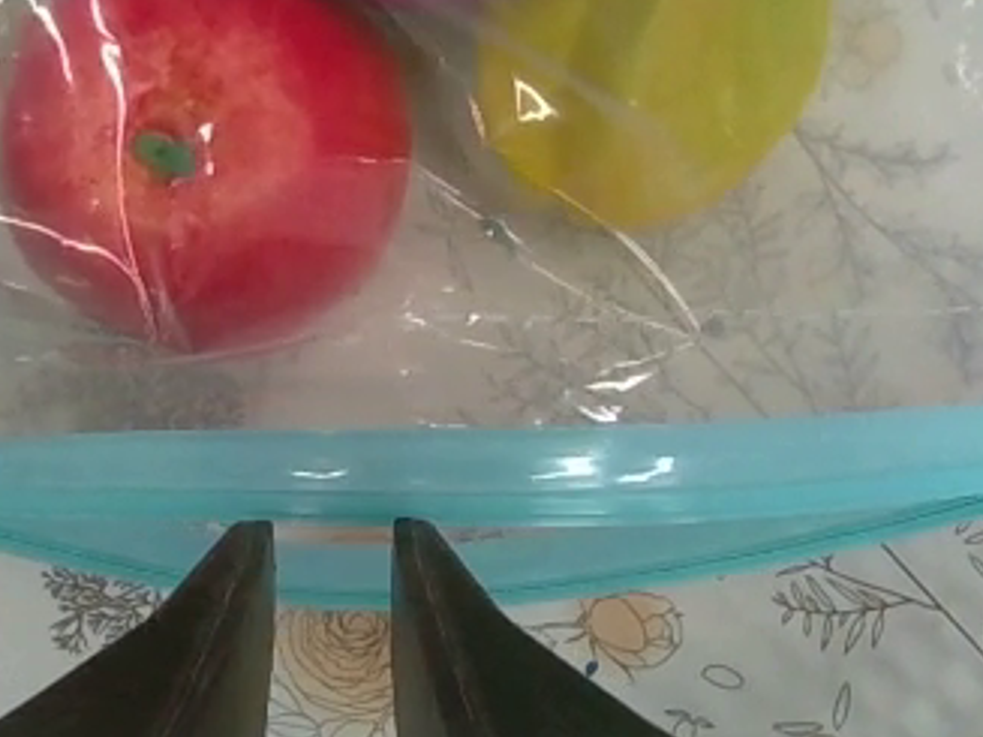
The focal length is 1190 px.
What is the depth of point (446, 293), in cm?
24.8
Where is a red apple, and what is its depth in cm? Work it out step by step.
Position in the image: (208, 133)
Edges: (1, 142), (410, 142)
Apparent size = 410 - 1 = 409 px
Physical size ~ 7.4 cm
Depth = focal length * physical size / apparent size = 1190 * 7.4 / 409 = 21.5 cm
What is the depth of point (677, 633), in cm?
24.4
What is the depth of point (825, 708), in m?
0.240
